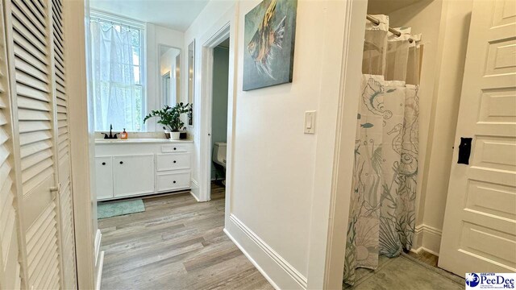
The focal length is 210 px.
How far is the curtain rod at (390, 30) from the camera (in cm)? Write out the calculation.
Edges: (366, 16), (412, 42)
Actual span ≈ 42.2 cm
Span in pixels = √((412 − 366)² + (42 − 16)²) = 53 px
Depth = focal length × actual span / span in pixels = 210 × 42.2 / 53 = 167.2 cm
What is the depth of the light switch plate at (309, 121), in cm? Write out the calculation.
Edges: (310, 110), (309, 134)
Actual span ≈ 13.1 cm
Span in pixels = √((310 − 309)² + (134 − 110)²) = 24 px
Depth = focal length × actual span / span in pixels = 210 × 13.1 / 24 = 114.6 cm
